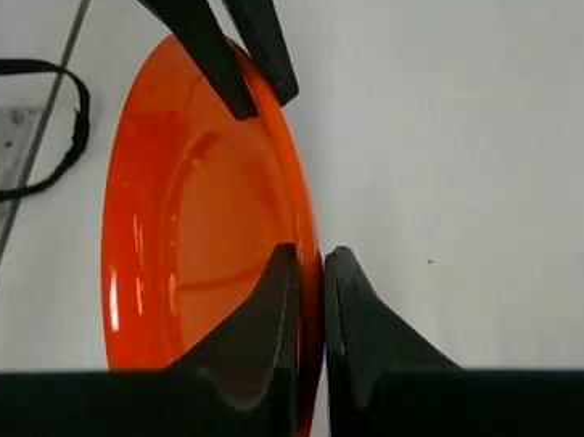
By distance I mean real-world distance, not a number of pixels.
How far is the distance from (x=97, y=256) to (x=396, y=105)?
0.271 m

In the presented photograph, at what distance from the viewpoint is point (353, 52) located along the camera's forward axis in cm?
57.3

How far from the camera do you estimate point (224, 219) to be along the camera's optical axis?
20.3cm

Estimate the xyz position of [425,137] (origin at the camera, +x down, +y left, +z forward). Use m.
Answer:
(-0.067, -0.110, 0.513)

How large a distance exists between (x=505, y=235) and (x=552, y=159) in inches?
3.21

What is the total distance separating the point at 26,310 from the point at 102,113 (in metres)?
0.184

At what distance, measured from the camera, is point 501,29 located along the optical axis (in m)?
0.568

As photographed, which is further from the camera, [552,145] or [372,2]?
[372,2]

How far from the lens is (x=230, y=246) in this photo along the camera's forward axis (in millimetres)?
199

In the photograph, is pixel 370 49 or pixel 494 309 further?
pixel 370 49

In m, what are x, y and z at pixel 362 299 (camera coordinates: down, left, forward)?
(0.014, -0.012, 0.108)

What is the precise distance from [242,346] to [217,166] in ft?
0.395

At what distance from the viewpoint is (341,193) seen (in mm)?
494

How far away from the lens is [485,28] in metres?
0.570

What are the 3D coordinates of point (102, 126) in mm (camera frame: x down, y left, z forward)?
(-81, 164, 553)

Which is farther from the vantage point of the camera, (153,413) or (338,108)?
(338,108)

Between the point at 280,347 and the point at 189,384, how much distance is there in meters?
0.052

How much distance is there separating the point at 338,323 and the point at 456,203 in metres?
0.398

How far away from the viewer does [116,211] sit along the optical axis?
0.240 meters

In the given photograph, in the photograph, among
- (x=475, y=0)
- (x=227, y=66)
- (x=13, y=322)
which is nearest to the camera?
(x=227, y=66)

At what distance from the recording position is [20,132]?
548 millimetres

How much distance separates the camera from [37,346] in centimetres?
45.7

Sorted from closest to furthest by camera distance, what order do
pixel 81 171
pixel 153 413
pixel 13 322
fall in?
pixel 153 413 → pixel 13 322 → pixel 81 171
